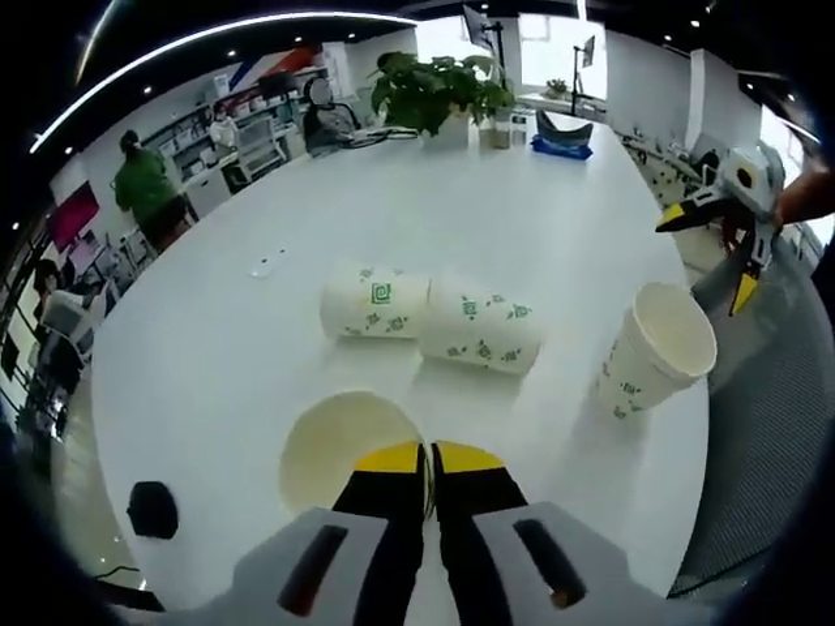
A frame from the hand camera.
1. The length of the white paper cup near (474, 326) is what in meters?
0.08 meters
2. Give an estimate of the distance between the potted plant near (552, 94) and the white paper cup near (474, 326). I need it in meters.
4.27 meters
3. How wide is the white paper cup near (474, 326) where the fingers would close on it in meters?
0.05 meters
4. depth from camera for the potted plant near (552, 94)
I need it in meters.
2.63 meters
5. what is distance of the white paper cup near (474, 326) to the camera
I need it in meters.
0.19 meters
